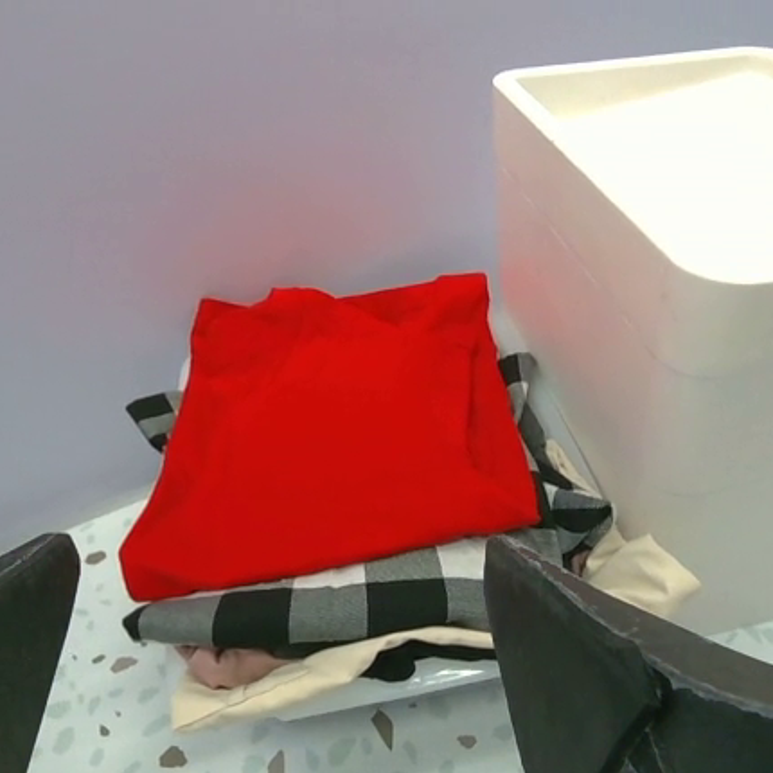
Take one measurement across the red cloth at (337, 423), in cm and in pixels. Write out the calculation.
True span ≈ 23.6 cm
Opposite edges: (166, 452), (505, 395)
Span in pixels = √((505 − 166)² + (452 − 395)²) = 344 px
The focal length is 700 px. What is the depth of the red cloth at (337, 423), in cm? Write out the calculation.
Depth = focal length × true span / span in pixels = 700 × 23.6 / 344 = 48.0 cm
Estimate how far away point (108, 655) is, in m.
0.54
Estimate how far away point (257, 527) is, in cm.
41.1
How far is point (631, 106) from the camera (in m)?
0.46
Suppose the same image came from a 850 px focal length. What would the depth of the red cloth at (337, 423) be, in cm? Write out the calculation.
Depth = focal length × true span / span in pixels = 850 × 23.6 / 344 = 58.3 cm
